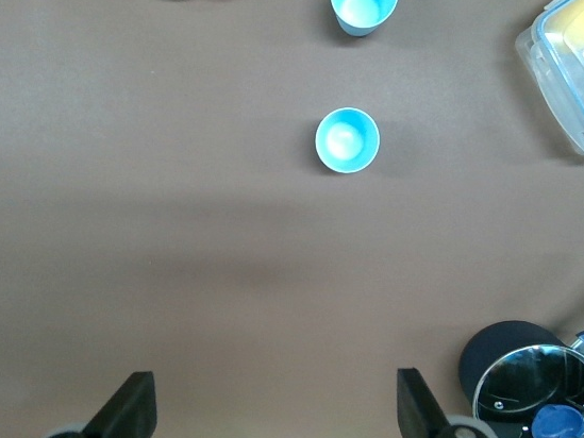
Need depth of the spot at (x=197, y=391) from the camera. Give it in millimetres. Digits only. 659
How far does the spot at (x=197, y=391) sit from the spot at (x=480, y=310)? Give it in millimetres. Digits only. 457
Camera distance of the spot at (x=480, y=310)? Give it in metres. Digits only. 0.596
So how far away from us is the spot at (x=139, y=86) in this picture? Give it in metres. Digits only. 0.586
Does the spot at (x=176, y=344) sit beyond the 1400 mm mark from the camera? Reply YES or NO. NO
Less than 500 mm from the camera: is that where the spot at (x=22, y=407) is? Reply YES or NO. NO
